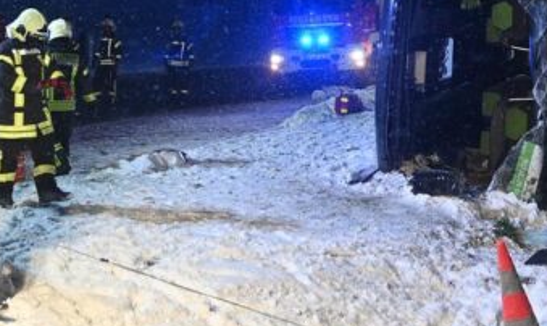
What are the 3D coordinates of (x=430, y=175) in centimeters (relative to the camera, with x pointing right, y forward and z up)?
(159, 972, -12)

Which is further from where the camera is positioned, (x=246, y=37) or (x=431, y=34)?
(x=246, y=37)

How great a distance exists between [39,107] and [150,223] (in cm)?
154

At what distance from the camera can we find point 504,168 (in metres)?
9.34

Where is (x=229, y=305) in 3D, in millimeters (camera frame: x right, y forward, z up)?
(-274, 6405, -918)

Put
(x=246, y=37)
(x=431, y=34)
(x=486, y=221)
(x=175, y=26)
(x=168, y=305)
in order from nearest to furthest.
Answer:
1. (x=168, y=305)
2. (x=486, y=221)
3. (x=431, y=34)
4. (x=175, y=26)
5. (x=246, y=37)

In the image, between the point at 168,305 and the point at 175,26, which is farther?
the point at 175,26

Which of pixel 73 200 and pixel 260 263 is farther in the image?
pixel 73 200

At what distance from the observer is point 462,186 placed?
9.59m

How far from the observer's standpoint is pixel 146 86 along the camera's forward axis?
26.9 metres

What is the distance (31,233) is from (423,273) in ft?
10.4

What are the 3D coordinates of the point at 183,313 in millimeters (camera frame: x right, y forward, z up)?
(-556, 6214, -936)

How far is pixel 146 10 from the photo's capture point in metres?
53.5

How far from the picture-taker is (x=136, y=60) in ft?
139

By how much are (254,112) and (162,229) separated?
11.1 meters

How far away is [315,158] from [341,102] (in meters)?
4.17

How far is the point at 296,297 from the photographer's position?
6.65 metres

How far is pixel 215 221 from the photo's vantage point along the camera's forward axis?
8656 mm

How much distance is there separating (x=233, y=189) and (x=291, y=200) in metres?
0.83

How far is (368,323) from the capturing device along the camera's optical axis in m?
6.47

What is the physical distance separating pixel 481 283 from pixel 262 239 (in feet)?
5.91

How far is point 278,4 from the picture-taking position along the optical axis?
926 inches

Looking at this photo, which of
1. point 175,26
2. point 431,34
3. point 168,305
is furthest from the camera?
point 175,26
